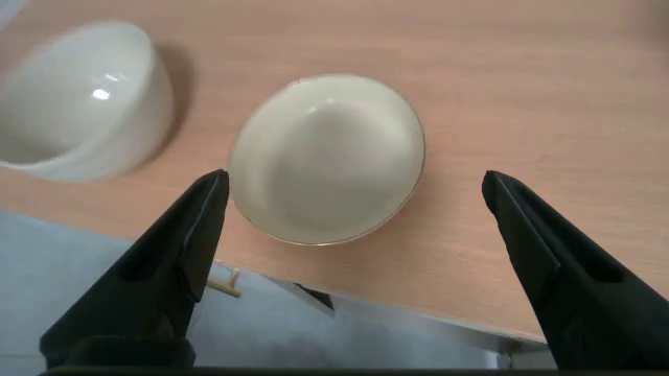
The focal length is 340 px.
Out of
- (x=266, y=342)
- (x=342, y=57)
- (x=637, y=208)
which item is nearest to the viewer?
(x=637, y=208)

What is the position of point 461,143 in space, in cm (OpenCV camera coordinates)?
(9.6, -3.3, 25.6)

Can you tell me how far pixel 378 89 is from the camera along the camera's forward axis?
0.267 meters

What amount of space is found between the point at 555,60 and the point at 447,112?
0.094 m

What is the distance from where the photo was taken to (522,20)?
0.292 metres

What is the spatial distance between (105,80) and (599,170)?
426 millimetres

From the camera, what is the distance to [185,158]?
1.025 feet

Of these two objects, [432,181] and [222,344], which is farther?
[222,344]

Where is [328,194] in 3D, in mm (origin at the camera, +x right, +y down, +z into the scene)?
(-3, 6, 259)

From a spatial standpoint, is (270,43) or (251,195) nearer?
(251,195)

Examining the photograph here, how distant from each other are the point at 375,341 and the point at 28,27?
0.962 m

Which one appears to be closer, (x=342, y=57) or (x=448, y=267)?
(x=448, y=267)

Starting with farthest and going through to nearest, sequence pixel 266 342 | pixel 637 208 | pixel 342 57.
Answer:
pixel 266 342 > pixel 342 57 > pixel 637 208

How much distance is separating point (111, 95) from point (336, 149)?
239 mm

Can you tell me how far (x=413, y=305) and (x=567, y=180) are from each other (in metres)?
0.134

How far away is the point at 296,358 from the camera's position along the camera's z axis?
947mm

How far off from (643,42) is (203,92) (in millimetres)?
377

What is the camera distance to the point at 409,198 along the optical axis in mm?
221

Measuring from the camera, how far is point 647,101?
23.8 centimetres

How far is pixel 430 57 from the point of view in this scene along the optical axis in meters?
0.297

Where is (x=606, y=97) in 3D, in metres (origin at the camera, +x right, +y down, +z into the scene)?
(0.198, -0.065, 0.246)

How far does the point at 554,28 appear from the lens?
281 mm

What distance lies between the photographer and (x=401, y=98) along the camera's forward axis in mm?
256
